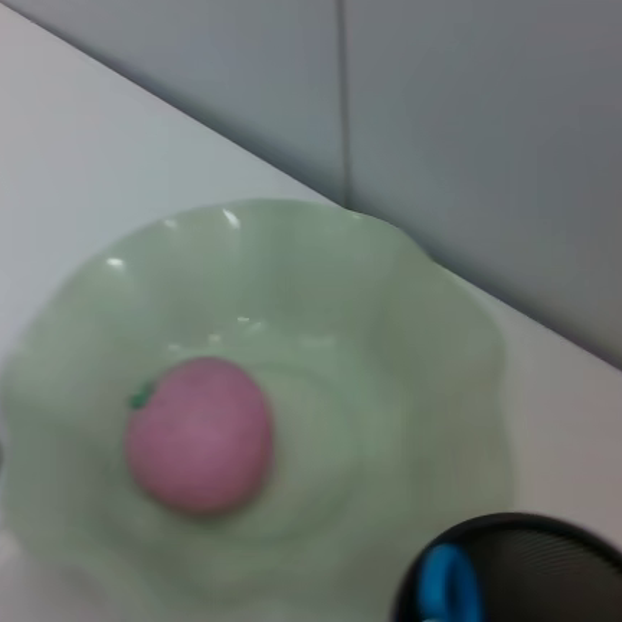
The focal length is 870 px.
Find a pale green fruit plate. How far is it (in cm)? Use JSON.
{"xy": [370, 352], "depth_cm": 41.9}
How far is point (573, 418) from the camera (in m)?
0.40
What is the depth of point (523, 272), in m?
0.43
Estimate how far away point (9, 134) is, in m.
0.56
